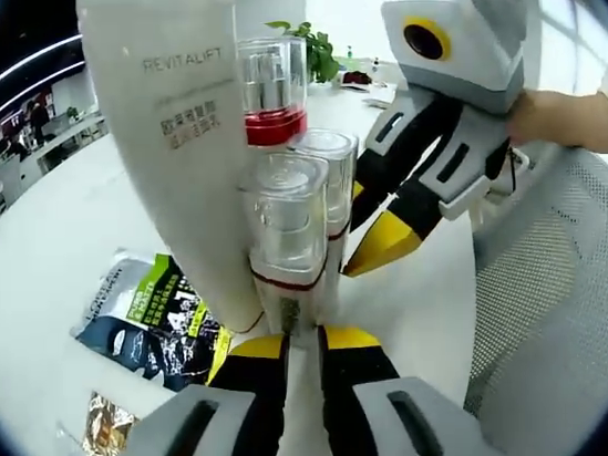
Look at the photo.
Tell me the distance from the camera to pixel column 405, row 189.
115 mm
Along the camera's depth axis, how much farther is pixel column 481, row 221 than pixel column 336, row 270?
98 mm
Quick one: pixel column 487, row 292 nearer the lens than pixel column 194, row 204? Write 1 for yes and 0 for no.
0
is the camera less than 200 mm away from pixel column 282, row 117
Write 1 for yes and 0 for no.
1
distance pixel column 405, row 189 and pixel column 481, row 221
189 mm
